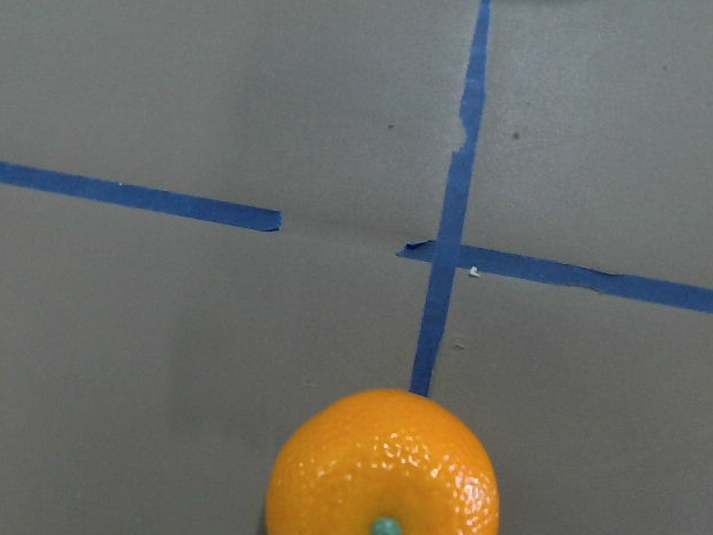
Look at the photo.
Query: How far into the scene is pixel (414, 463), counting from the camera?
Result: Approx. 16.0 cm
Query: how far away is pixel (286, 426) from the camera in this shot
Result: Approx. 21.6 cm
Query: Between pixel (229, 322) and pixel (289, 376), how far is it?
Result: Approx. 3.4 cm
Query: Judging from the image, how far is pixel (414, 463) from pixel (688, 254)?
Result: Approx. 14.7 cm
